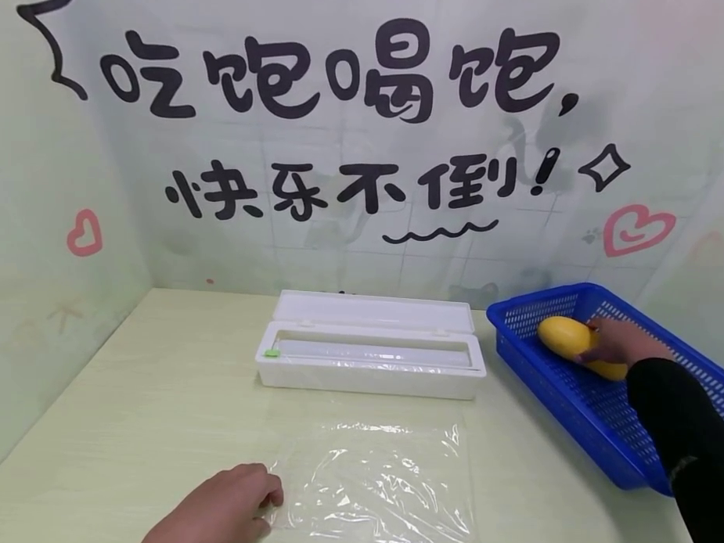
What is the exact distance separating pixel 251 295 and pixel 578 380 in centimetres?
64.4

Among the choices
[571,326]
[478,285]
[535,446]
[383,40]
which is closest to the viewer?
[383,40]

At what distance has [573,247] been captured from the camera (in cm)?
66.5

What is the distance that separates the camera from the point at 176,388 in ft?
2.02

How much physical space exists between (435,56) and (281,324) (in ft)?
1.58

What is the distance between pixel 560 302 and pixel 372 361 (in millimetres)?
389

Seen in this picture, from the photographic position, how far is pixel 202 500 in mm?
370

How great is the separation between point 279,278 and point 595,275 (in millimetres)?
609

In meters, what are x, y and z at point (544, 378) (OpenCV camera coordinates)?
(0.260, 0.169, 0.526)

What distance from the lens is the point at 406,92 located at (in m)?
0.51

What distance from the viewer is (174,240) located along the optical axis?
695 millimetres

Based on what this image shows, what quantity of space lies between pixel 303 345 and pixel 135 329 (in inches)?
13.66

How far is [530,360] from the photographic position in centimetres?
55.5

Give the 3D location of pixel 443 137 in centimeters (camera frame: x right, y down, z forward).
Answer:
(12.0, -21.8, 54.5)

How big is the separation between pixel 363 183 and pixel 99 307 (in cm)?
50.2

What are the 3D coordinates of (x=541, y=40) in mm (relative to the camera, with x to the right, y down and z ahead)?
(224, -319, 458)

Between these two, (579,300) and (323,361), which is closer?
(323,361)

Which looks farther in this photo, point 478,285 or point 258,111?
point 478,285

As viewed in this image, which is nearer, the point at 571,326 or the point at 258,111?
the point at 258,111

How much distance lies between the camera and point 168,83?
1.685ft

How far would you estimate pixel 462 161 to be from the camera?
56.7 centimetres

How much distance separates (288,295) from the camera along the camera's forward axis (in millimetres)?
668

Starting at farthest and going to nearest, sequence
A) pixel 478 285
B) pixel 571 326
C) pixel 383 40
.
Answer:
pixel 478 285 → pixel 571 326 → pixel 383 40
